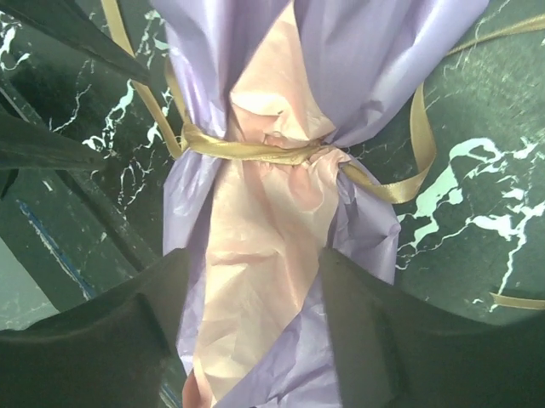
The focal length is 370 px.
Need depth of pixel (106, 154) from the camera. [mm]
288

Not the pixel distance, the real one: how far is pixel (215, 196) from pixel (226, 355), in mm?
81

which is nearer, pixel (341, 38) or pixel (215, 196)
pixel (341, 38)

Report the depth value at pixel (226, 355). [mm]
184

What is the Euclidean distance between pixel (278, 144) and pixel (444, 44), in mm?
79

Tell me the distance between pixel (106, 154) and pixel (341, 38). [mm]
218

